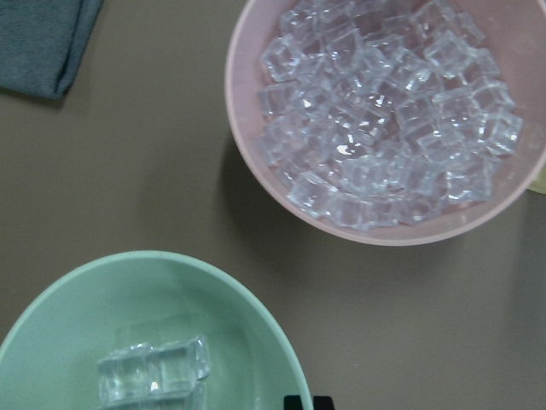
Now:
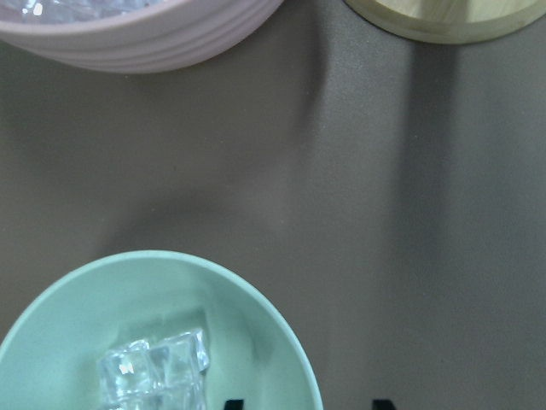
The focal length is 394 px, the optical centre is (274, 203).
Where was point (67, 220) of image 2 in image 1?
[285, 300]
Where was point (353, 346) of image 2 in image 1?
[482, 394]
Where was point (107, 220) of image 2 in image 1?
[314, 302]
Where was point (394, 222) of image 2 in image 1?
[511, 315]
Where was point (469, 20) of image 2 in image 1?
out of view
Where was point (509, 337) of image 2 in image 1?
out of view
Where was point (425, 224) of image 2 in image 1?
[531, 317]
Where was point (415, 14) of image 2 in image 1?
[536, 178]
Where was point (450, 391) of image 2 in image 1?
out of view
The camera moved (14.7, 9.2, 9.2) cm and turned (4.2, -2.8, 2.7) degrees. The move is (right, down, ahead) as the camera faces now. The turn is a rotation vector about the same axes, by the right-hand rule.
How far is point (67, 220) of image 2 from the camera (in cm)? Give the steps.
Same point in image 1: (285, 300)
Lens distortion: small
Corrected for the turn = (285, 300) rotated by (-4.2, 2.8, -2.7) degrees = (310, 330)
Parallax in x = 310 - 67 = 243 px
Pixels from centre = 310 - 274 = 36 px
Depth = (focal length * move right - pixels from centre * move ahead) / parallax = (394 * 14.7 - 36 * 9.2) / 243 = (5791.8 - 331.2) / 243 = 5460.6 / 243 = 22.5 cm
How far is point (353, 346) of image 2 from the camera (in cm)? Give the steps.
Same point in image 1: (482, 394)
Lens distortion: small
Corrected for the turn = (482, 394) rotated by (-4.2, 2.8, -2.7) degrees = (526, 426)
Parallax in x = 526 - 353 = 173 px
Pixels from centre = 526 - 274 = 252 px
Depth = (focal length * move right - pixels from centre * move ahead) / parallax = (394 * 14.7 - 252 * 9.2) / 173 = (5791.8 - 2318.4) / 173 = 3473.4 / 173 = 20.1 cm
